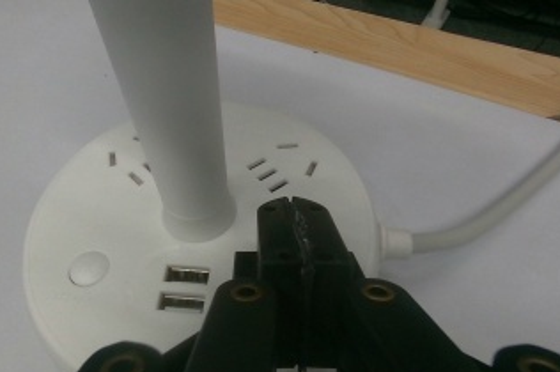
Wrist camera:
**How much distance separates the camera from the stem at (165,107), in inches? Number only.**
3

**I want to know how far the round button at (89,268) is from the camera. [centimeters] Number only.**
12

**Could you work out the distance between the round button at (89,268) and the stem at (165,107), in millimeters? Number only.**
60

